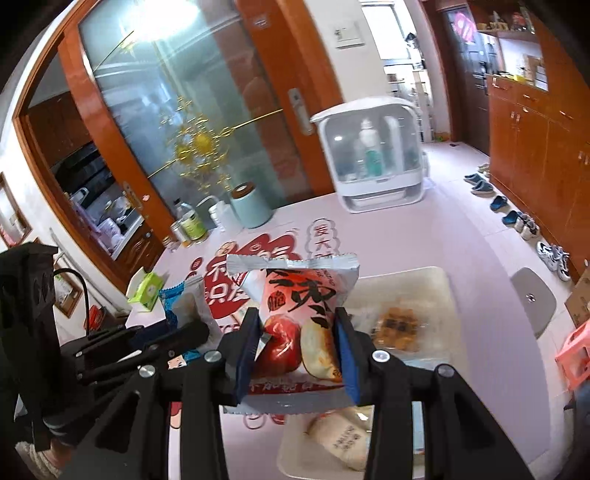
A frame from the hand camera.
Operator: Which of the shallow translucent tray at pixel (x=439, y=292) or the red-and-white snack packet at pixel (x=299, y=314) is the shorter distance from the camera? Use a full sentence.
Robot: Depth-wise, of the shallow translucent tray at pixel (x=439, y=292) and the red-and-white snack packet at pixel (x=299, y=314), the nearer is the red-and-white snack packet.
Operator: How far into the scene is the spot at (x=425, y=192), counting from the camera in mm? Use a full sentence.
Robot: The estimated depth of the spot at (x=425, y=192) from the camera is 580 mm.
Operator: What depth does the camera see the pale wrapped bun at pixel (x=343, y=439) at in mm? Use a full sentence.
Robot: The distance from the camera to the pale wrapped bun at pixel (x=343, y=439) comes out to 234 mm.
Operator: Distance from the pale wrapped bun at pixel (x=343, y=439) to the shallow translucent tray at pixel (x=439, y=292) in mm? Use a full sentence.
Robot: Going straight from the shallow translucent tray at pixel (x=439, y=292) to the pale wrapped bun at pixel (x=343, y=439) covers 278 mm.
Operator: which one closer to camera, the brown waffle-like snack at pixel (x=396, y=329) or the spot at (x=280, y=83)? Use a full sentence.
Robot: Of the two, the brown waffle-like snack at pixel (x=396, y=329) and the spot at (x=280, y=83), the one nearest the camera is the brown waffle-like snack at pixel (x=396, y=329).
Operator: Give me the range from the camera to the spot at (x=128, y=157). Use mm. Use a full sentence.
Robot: Looking through the camera, the spot at (x=128, y=157) is about 648 mm away.
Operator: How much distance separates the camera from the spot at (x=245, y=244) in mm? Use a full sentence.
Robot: The distance from the camera to the spot at (x=245, y=244) is 701 mm.
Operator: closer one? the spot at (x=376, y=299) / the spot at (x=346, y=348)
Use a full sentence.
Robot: Of the spot at (x=376, y=299) and the spot at (x=346, y=348), the shallower in depth is the spot at (x=346, y=348).
